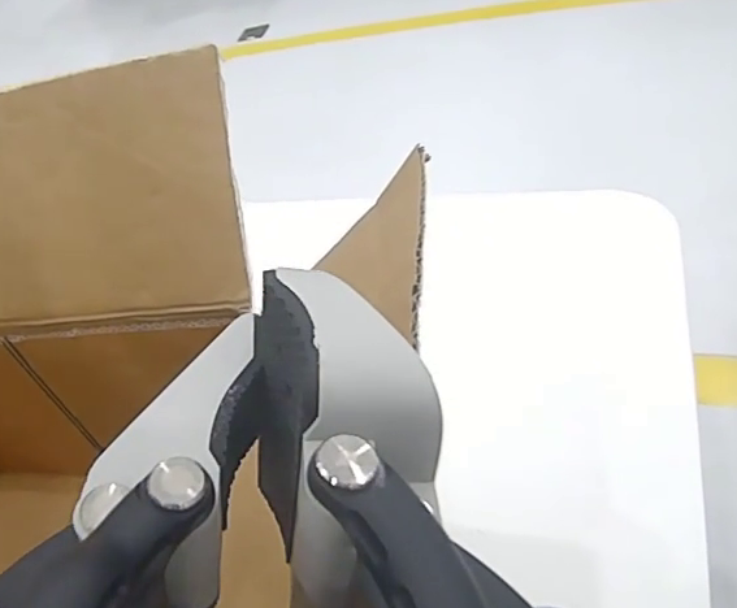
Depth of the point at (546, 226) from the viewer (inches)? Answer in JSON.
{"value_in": 20.5}
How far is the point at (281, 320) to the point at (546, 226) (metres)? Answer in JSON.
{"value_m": 0.437}
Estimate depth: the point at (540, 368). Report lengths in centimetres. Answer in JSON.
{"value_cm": 43.2}
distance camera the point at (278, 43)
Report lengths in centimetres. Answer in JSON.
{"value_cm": 240.4}
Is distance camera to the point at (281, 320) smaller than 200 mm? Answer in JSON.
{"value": true}
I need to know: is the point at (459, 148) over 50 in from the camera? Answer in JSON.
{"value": true}
